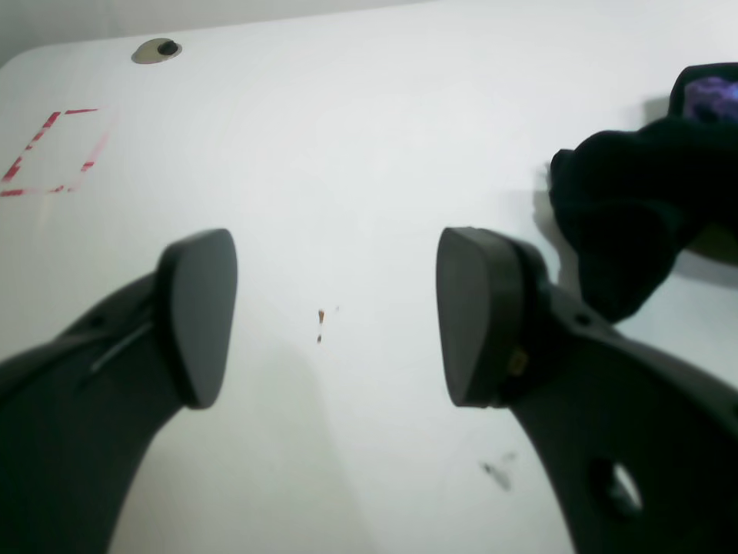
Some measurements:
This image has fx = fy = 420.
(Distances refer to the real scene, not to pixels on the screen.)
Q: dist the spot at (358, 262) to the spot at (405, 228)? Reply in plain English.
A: About 5 cm apart.
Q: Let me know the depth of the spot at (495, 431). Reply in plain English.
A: Roughly 21 cm.
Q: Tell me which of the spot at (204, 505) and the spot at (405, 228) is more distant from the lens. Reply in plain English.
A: The more distant is the spot at (405, 228).
